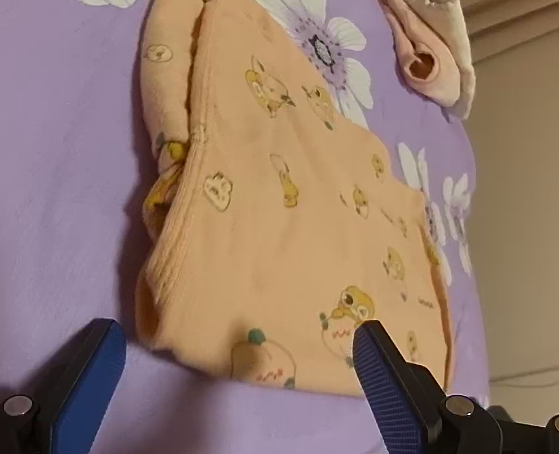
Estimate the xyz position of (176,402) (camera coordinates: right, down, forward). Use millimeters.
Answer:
(-32, 57, 117)

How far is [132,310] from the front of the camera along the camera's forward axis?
115 millimetres

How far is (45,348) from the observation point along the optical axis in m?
0.09

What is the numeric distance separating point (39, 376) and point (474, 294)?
82.8cm

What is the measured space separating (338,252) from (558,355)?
1.13m

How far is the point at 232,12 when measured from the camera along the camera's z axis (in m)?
0.22

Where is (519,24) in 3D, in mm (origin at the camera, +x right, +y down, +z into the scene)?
(1025, -828, 1293)

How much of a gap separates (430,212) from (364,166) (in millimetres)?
300

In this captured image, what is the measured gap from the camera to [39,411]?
0.07 m

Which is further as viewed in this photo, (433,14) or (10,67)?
(433,14)

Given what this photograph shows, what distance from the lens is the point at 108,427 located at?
0.312 ft

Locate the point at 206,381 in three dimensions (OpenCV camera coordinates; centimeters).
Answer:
(-2.5, 5.4, 13.1)

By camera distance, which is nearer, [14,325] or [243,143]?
[14,325]

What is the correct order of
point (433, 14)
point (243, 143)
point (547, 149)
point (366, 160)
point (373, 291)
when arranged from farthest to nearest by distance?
point (547, 149), point (433, 14), point (366, 160), point (373, 291), point (243, 143)

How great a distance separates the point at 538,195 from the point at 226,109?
1.34 meters

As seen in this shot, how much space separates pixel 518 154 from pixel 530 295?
512 millimetres

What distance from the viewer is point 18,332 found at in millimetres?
83

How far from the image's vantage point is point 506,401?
3.188 ft

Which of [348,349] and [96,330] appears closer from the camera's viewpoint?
[96,330]

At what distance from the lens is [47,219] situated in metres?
0.10

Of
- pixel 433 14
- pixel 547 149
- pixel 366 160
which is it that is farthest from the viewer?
pixel 547 149

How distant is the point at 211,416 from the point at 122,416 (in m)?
0.04

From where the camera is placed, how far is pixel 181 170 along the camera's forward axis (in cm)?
12.6
